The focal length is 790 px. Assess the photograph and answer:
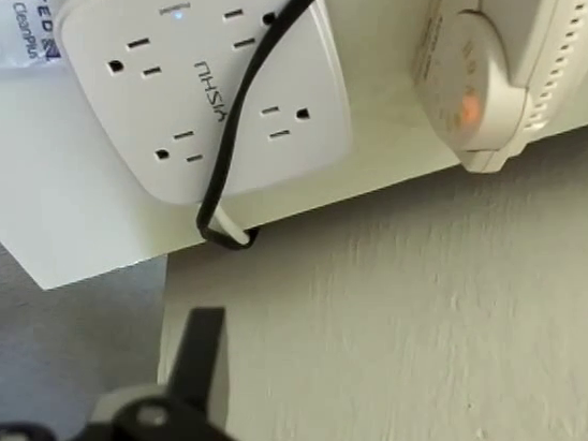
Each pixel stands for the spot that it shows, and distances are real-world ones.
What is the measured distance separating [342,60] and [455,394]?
160mm

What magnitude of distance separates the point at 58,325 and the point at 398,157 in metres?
1.19

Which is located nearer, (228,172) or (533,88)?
(533,88)

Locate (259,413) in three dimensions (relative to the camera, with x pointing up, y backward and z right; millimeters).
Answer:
(-95, -385, -17)

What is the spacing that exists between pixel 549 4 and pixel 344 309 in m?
0.20

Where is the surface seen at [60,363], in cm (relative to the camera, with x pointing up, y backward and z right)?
(-28.1, -154.0, -45.8)

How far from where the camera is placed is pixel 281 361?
0.40 m

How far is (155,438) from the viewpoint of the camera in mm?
109

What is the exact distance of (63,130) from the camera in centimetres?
37.2

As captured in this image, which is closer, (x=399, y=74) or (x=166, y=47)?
(x=166, y=47)

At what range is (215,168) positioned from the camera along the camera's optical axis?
1.096 feet

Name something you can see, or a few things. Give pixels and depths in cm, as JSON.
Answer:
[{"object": "clock", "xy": [515, 5], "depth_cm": 27.7}, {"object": "white power strip", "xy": [208, 57], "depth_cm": 30.5}]

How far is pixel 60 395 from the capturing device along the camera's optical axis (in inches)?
63.53

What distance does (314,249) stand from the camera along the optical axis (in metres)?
0.45

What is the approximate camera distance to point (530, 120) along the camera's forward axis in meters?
0.31

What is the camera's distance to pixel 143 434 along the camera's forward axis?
110 mm

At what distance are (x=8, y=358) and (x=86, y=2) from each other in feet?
4.49

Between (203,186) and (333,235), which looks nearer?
(203,186)
